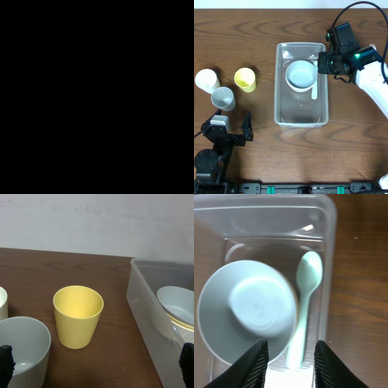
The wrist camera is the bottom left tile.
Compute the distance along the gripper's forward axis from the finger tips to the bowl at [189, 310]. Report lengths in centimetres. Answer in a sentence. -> Counting only the direction the gripper points, the bowl at [189, 310] is ahead of the jaw tips by 24.1 centimetres.
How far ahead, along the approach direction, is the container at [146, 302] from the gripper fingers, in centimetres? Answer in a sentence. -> In the pointing direction, the distance still to close between the jaws and the container at [146, 302] is 18.7 centimetres.
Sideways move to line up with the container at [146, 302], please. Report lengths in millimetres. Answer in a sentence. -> With respect to the gripper tips, the lateral displacement of the container at [146, 302] is 89 millimetres to the right.
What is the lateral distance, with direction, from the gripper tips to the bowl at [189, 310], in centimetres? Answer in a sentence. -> Centering the tool tip on the bowl at [189, 310] calls for a sideways translation of 20.3 centimetres to the right.
